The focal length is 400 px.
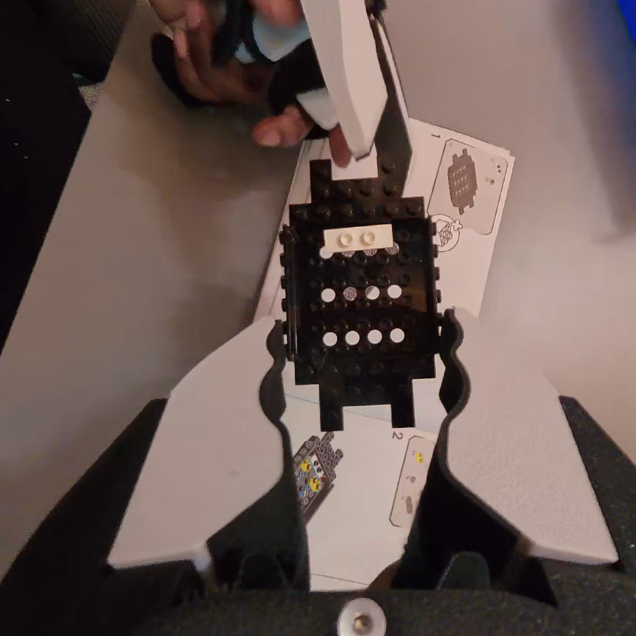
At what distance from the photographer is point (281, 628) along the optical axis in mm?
48

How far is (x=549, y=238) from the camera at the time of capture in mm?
250

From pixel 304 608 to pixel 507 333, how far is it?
0.231 meters

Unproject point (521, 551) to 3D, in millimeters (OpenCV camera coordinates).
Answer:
(31, 36, 55)

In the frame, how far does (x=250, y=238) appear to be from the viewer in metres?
0.248

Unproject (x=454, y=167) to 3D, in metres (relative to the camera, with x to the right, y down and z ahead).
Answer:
(0.090, -0.095, 0.255)

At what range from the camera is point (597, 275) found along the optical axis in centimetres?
24.8

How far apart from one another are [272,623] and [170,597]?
0.056 feet

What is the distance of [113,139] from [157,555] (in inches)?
9.86

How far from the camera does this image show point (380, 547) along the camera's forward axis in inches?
8.93

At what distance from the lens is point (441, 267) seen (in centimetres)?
24.7

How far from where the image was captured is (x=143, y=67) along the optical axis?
0.848ft

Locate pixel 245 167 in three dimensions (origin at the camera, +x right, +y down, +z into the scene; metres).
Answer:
(-0.039, -0.087, 0.253)

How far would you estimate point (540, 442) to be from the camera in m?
0.072

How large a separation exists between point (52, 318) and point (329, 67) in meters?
0.198

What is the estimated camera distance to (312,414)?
0.774ft
